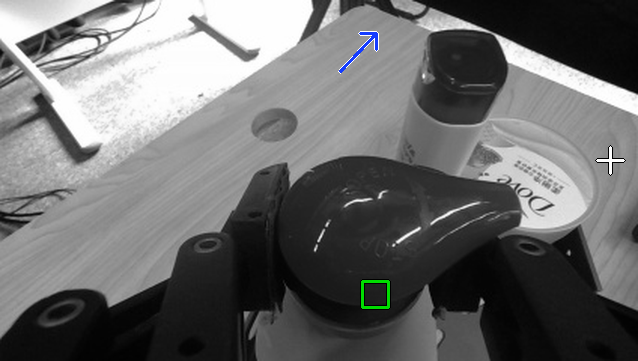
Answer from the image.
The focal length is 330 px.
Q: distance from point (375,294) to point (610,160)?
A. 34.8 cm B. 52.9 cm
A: A
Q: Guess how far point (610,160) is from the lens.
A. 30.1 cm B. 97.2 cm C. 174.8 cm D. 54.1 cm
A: A
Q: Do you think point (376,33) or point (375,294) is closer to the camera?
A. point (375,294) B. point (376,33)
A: A
